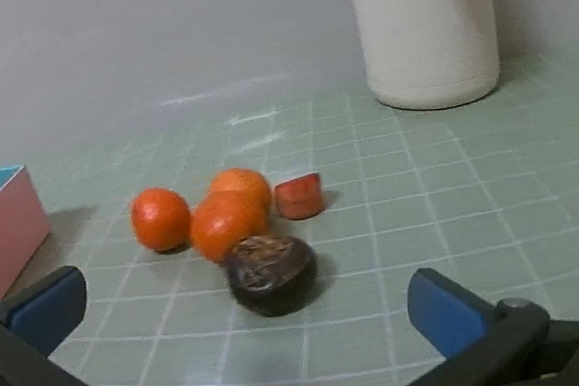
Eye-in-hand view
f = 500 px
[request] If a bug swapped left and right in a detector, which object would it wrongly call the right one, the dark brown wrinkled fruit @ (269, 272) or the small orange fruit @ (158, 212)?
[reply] the small orange fruit
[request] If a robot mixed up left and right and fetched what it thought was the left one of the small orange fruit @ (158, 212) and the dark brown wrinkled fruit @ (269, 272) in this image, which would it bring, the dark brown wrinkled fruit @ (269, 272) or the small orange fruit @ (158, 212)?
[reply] the dark brown wrinkled fruit
